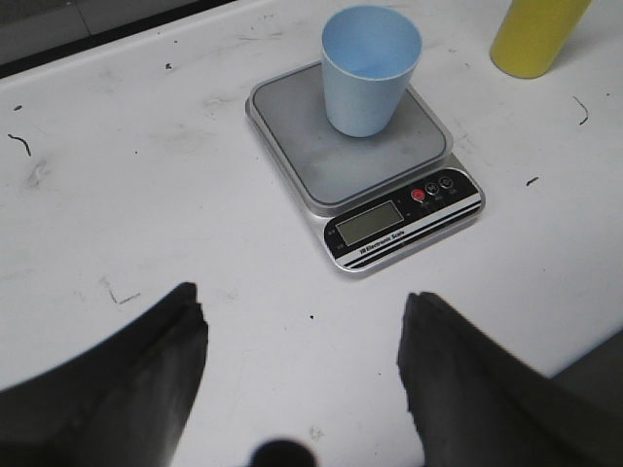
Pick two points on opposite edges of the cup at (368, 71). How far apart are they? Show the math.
Physical size ~ 6.6 cm
Edges: (322, 71), (413, 71)
Size in the image = 413 - 322 = 91 px
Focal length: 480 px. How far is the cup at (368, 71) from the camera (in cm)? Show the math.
Distance = focal length * physical size / size in the image = 480 * 6.6 / 91 = 34.8 cm
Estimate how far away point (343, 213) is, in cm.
39.5
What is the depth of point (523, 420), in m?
0.070
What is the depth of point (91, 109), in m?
0.465
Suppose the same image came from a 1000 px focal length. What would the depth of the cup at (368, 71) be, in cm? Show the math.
Distance = focal length * physical size / size in the image = 1000 * 6.6 / 91 = 72.5 cm
